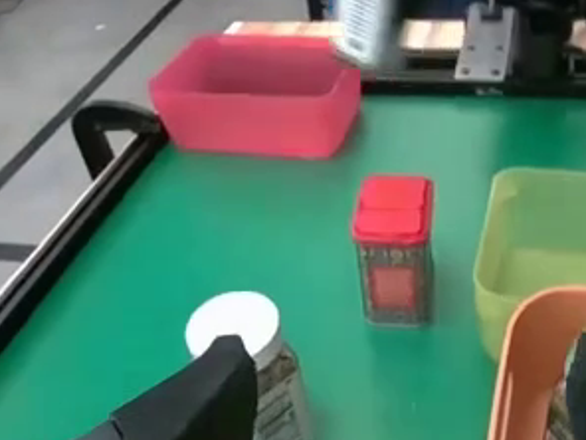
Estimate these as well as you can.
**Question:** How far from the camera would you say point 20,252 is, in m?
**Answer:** 2.121 metres

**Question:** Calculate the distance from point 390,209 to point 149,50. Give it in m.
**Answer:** 3.043 metres

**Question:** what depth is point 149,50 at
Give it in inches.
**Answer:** 127.7 inches

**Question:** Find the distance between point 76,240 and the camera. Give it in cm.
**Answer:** 57.5 centimetres

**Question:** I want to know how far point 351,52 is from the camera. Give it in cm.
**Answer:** 46.1 centimetres

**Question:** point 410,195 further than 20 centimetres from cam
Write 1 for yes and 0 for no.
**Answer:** 1

